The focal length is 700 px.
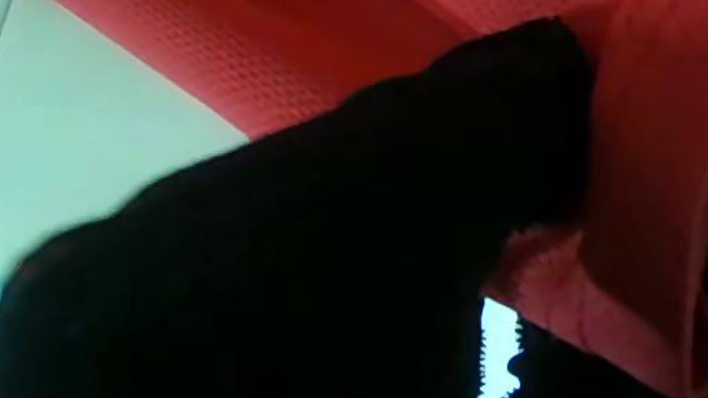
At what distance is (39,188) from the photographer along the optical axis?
0.537 meters

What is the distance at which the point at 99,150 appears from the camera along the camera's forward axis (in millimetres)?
521

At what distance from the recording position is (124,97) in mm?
525

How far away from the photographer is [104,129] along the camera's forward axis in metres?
0.525

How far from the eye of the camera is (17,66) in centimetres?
57.9

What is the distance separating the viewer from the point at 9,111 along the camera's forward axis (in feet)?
1.868

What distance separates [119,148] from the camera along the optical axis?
514 mm

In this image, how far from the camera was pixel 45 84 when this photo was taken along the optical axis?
0.562 metres
